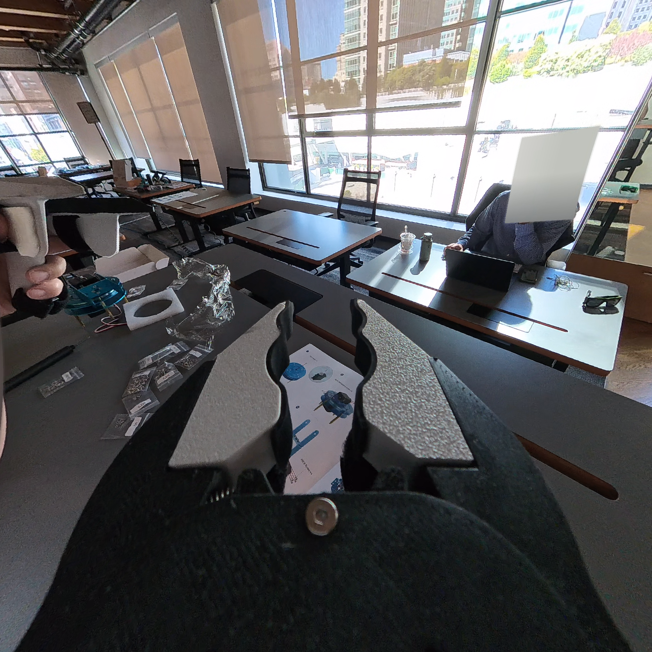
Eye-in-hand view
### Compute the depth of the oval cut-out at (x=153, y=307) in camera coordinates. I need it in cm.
67.1 cm.

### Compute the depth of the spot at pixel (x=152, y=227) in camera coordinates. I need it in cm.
497.0 cm.

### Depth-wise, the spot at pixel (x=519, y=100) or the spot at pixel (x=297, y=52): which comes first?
The spot at pixel (x=519, y=100).

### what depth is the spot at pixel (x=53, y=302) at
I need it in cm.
28.3 cm.

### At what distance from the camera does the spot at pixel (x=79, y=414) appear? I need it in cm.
43.1 cm.

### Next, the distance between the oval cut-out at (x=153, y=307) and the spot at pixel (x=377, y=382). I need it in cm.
73.6 cm.

